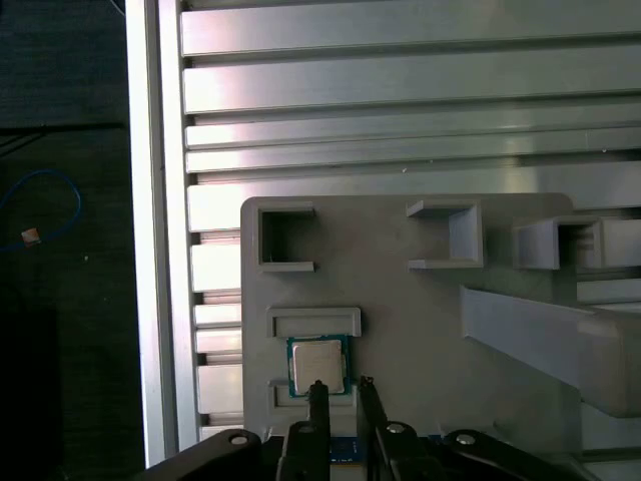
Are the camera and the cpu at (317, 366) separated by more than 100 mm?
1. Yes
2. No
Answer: 1.
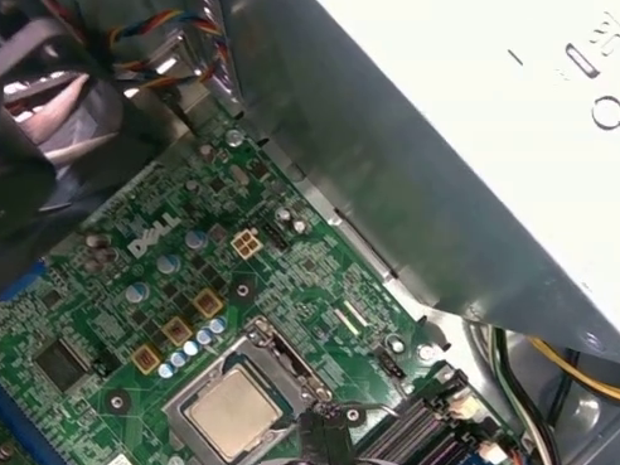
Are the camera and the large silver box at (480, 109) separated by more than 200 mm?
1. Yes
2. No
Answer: 2.
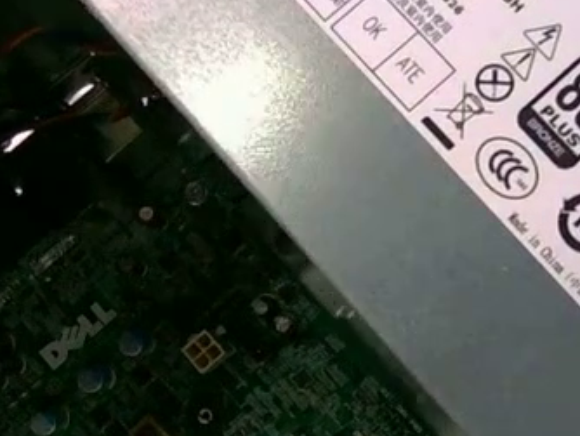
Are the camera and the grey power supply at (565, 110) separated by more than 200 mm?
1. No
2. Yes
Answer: 1.
